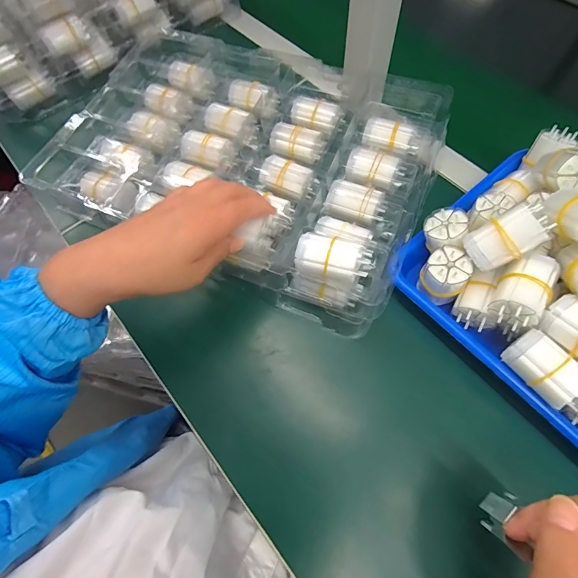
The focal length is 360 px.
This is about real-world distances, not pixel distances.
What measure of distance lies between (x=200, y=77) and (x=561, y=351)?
0.512m

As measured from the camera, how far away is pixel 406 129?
0.424m

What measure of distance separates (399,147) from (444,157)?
0.237 feet

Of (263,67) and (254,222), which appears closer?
(254,222)

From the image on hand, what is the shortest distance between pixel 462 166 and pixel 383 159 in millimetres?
131

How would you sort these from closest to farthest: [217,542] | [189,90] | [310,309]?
[217,542] → [310,309] → [189,90]

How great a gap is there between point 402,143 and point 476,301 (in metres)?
0.208

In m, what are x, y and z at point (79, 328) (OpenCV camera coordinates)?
(-0.161, 0.030, 0.279)

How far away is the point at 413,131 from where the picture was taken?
16.84 inches

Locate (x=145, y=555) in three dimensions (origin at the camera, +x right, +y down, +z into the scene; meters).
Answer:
(-0.080, 0.150, 0.203)

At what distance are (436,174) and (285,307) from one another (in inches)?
9.80

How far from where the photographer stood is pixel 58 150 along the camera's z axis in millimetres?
403

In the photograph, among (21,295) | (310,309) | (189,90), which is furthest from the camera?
(189,90)

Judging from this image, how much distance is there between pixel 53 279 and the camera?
0.262 m

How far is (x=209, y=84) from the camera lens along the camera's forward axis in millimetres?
496

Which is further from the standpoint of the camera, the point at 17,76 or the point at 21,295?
the point at 17,76

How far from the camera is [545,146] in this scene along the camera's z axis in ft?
1.234

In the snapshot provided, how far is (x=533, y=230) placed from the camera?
289mm

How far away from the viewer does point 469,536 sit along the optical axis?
305 mm

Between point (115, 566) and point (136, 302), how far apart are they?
9.52 inches

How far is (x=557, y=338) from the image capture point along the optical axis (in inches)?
11.67

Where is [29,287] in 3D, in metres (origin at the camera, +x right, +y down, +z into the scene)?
(-0.186, -0.001, 0.259)
